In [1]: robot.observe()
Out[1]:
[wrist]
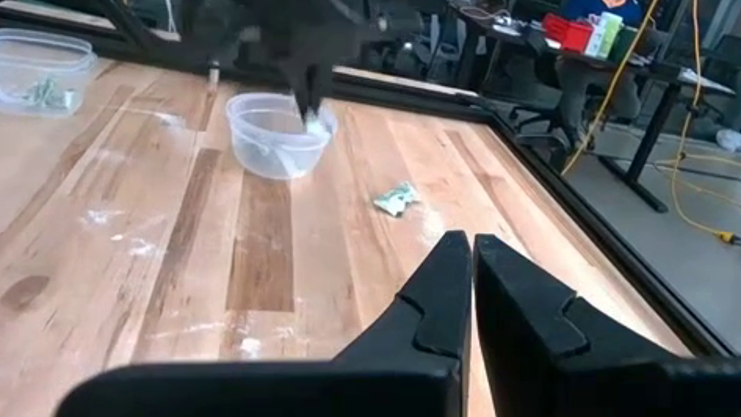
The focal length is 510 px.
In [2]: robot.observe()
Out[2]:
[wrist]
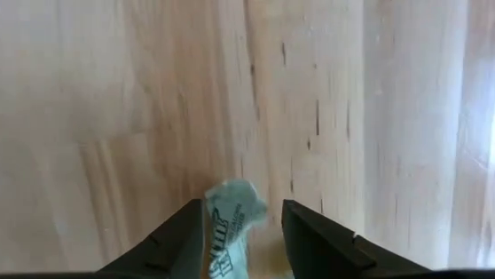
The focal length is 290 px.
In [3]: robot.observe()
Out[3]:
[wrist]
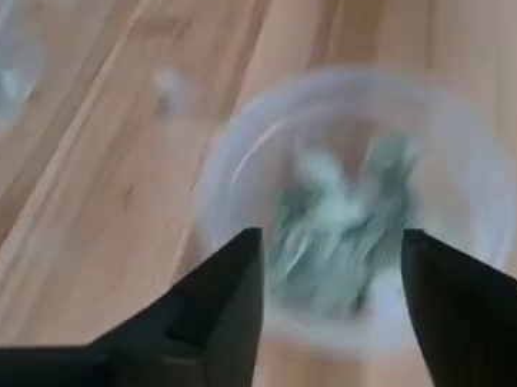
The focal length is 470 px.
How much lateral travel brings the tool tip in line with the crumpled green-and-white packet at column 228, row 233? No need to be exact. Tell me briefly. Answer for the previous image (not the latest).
About 7 mm to the left.
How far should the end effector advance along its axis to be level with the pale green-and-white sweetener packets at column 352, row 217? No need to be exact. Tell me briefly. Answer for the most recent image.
It's 79 mm.
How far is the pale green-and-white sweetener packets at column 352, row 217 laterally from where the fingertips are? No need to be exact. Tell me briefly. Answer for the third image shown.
Estimate: 13 mm to the right.
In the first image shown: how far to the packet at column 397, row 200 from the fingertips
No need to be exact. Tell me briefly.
It measures 385 mm.
